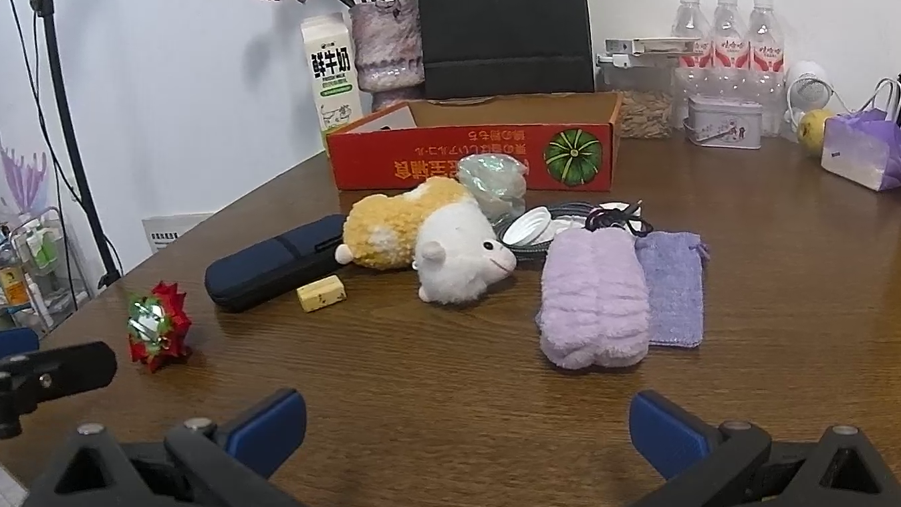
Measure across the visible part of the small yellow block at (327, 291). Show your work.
Real span ≈ 3.4 cm
Opposite edges: (298, 302), (344, 286)
Apparent span = √((344 - 298)² + (302 - 286)²) = 49 px
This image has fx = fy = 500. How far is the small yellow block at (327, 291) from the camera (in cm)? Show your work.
Depth = focal length × real span / apparent span = 500 × 3.4 / 49 = 34.7 cm
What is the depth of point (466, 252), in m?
0.303
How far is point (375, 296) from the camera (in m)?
0.343
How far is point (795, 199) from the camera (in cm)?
42.7
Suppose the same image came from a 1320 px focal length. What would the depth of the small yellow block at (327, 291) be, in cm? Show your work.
Depth = focal length × real span / apparent span = 1320 × 3.4 / 49 = 91.6 cm
